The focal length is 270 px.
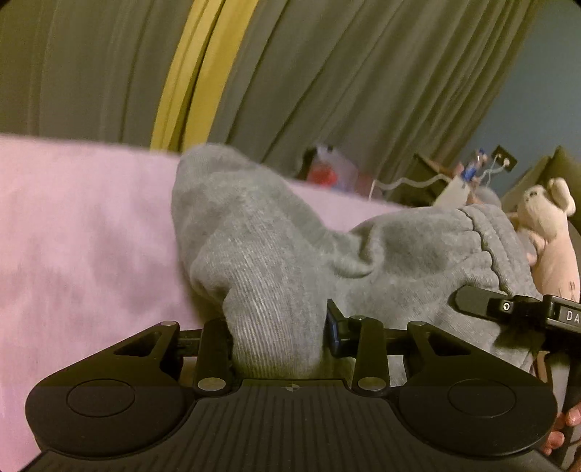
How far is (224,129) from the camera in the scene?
1.05m

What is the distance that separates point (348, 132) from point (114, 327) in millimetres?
1367

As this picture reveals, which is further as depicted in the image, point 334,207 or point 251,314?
point 334,207

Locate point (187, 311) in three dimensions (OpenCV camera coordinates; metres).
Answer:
(-0.096, 0.066, 0.233)

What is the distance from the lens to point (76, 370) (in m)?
0.05

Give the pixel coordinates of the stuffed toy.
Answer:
[545, 232]

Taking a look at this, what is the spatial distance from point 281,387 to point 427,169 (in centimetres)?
165.2

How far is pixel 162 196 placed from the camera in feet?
1.08

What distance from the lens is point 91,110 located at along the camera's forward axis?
80.8 centimetres

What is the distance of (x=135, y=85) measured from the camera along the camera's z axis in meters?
0.82

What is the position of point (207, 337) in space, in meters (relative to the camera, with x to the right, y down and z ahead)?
(-0.029, 0.033, 0.085)

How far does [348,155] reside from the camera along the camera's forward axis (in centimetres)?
141.6

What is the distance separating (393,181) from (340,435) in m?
1.68

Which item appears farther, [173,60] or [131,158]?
[173,60]

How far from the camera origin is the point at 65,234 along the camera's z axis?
0.718 ft

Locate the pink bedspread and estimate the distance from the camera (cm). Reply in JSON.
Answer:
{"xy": [80, 225], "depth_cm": 23.5}

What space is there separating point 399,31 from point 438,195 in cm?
88.3

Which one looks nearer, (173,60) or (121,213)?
(121,213)

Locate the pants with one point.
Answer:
[275,254]

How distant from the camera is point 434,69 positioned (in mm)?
1079
